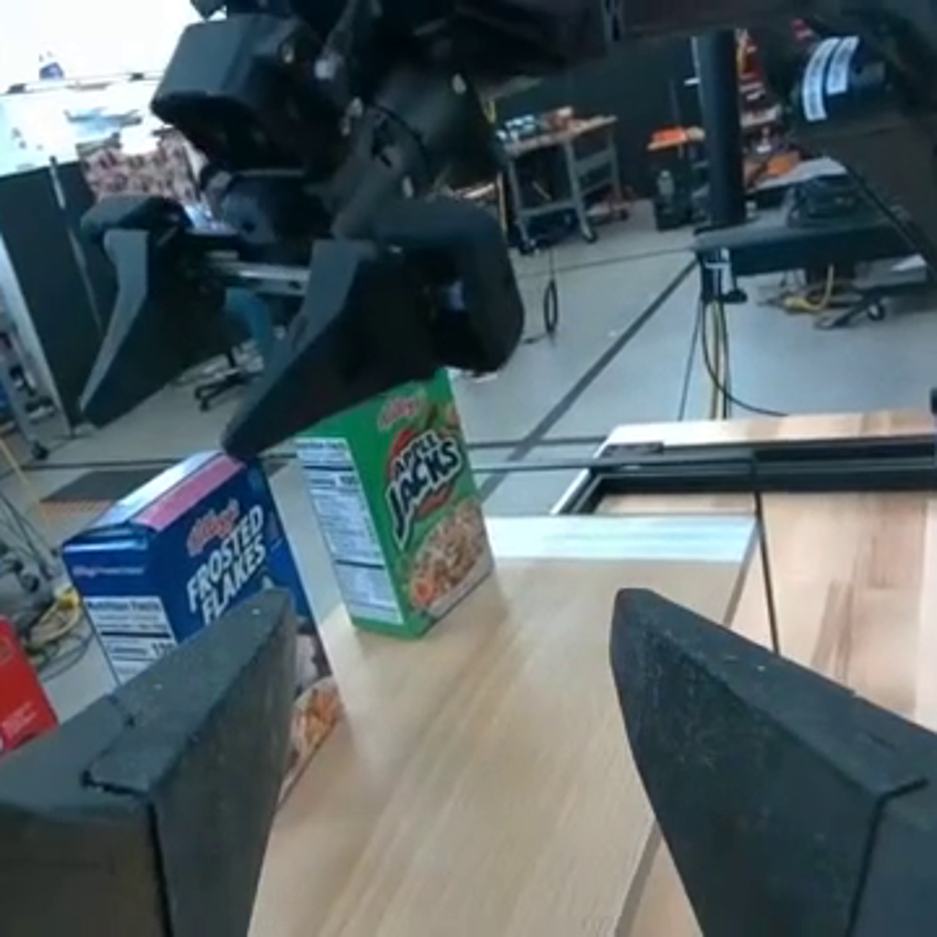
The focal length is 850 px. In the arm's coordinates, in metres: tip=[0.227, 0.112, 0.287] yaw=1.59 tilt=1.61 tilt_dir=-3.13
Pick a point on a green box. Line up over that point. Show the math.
Green box: pixel (386, 456)
Where the gripper would land: below the image
Offset right in the image ≈ -0.023 m
Offset up in the image ≈ 0.269 m
Image right, in the arm's axes = (cos(yaw), sin(yaw)) = (cos(1.59), sin(1.59)) = (-0.019, 1.000)
Image up, in the arm's axes = (-sin(yaw), cos(yaw)) = (-1.000, -0.019)
Move = offset right × image right + offset up × image up = -0.023 × (-0.019, 1.000) + 0.269 × (-1.000, -0.019) = (-0.269, -0.028) m
Goal = tip + move = (0.227, 0.112) + (-0.269, -0.028) = (-0.042, 0.084) m
Length of the move = √((-0.269)² + (-0.028)²) = 0.270 m
Lined up already (within 0.02 m)? 0.270 ≥ 0.02, so no
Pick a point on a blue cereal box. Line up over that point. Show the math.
Blue cereal box: pixel (183, 547)
Where the gripper would land: below the image
Offset right in the image ≈ -0.091 m
Offset up in the image ≈ 0.170 m
Image right, in the arm's axes = (cos(yaw), sin(yaw)) = (cos(1.59), sin(1.59)) = (-0.019, 1.000)
Image up, in the arm's axes = (-sin(yaw), cos(yaw)) = (-1.000, -0.019)
Move = offset right × image right + offset up × image up = -0.091 × (-0.019, 1.000) + 0.170 × (-1.000, -0.019) = (-0.168, -0.094) m
Goal = tip + move = (0.227, 0.112) + (-0.168, -0.094) = (0.059, 0.018) m
Length of the move = √((-0.168)² + (-0.094)²) = 0.193 m
Lined up already (within 0.02 m)? 0.193 ≥ 0.02, so no
